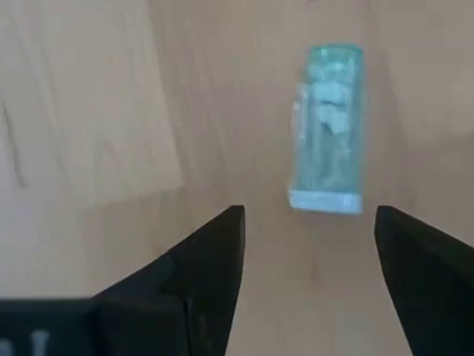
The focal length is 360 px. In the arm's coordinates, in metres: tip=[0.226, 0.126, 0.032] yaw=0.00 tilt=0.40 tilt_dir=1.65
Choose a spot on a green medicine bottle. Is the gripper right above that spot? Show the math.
Green medicine bottle: at (330, 125)
Where the gripper would land: (312, 205)
Error right in the picture ≈ 0.007 m
Error up in the picture ≈ 0.032 m
Picture right, in the arm's axes = (cos(yaw), sin(yaw)) = (cos(0.00), sin(0.00)) = (1.000, 0.000)
Picture up, in the arm's axes = (-sin(yaw), cos(yaw)) = (0.000, 1.000)
Move = error right × picture right + error up × picture up = 0.007 × (1.000, 0.000) + 0.032 × (0.000, 1.000) = (0.007, 0.032) m
Goal = tip + move = (0.226, 0.126) + (0.007, 0.032) = (0.233, 0.158) m
Distance to move = √(0.007² + 0.032²) = 0.033 m
Lined up (within 0.02 m)? 0.033 ≥ 0.02, so no
